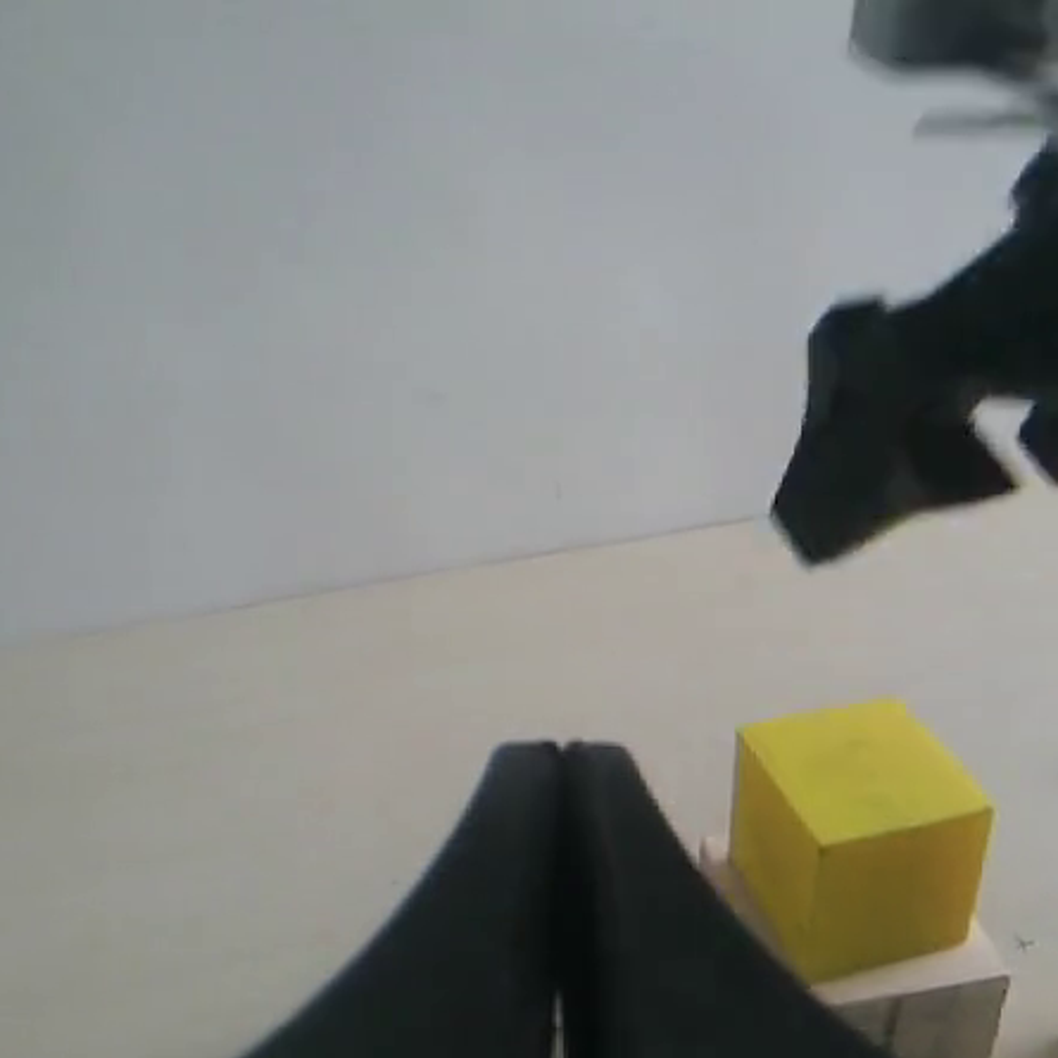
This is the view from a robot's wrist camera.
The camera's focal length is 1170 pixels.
Prompt: Would the yellow cube seen at (x=861, y=826) go between two walls 20 cm apart?
Response: yes

Prompt: How far does the camera sit from the yellow cube seen at (x=861, y=826)? A rough figure will do.
Response: about 37 cm

Prompt: What's the depth of the large pale wood cube seen at (x=930, y=1009) in this frame? A rough figure will do.
Response: about 39 cm

Prompt: Length of the straight line joining the large pale wood cube seen at (x=930, y=1009) and the yellow cube seen at (x=861, y=826)? A rough figure will do.
Response: about 7 cm

